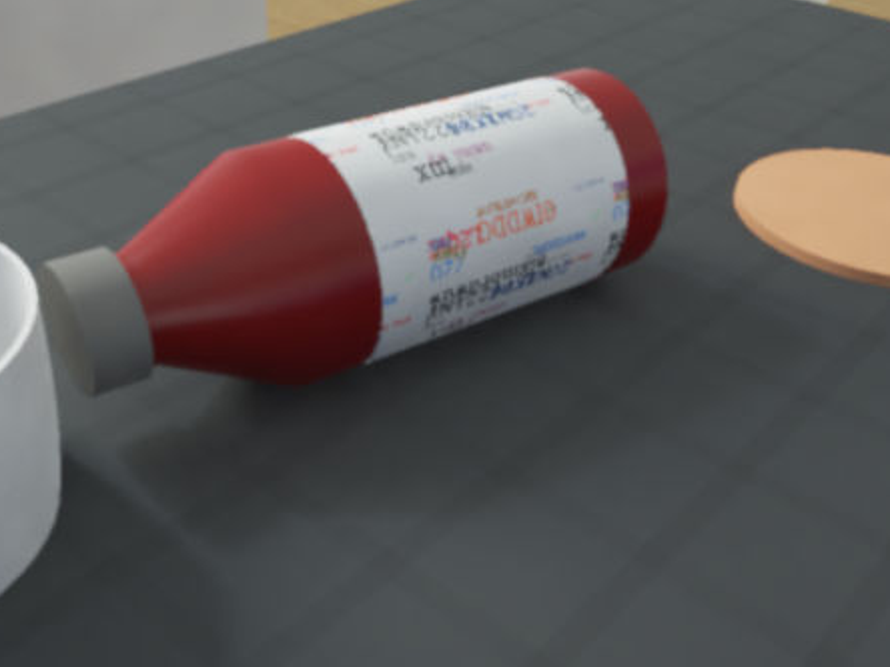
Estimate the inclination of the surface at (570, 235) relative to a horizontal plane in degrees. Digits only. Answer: 85
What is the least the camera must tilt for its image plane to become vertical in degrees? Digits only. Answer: 34
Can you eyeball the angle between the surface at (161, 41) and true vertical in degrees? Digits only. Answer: 0
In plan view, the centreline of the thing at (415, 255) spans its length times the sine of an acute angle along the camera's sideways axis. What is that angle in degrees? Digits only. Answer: 51
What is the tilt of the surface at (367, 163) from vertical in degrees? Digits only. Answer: 68
